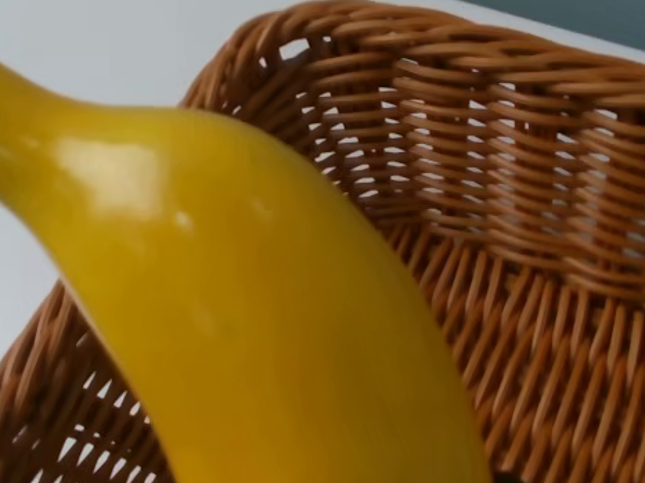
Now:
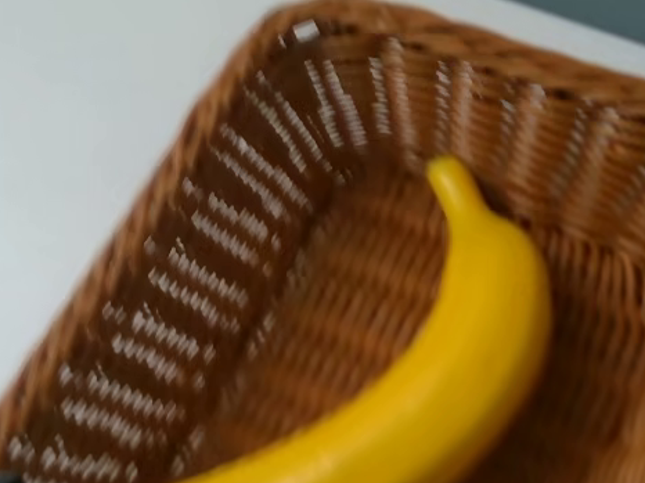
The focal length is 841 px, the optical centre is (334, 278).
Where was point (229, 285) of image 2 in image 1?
hidden
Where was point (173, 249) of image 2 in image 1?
hidden
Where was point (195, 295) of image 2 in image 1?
hidden
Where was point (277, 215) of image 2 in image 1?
hidden
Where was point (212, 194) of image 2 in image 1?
hidden
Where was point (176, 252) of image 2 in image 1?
hidden
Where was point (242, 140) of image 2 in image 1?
hidden
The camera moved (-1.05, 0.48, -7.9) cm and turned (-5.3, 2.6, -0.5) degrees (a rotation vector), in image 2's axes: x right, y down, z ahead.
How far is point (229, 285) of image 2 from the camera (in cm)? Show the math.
In image 1: hidden, so can't triangulate
Depth by eye ≈ 31.1 cm
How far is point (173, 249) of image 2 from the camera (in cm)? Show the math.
In image 1: hidden, so can't triangulate
Depth by eye ≈ 28.7 cm
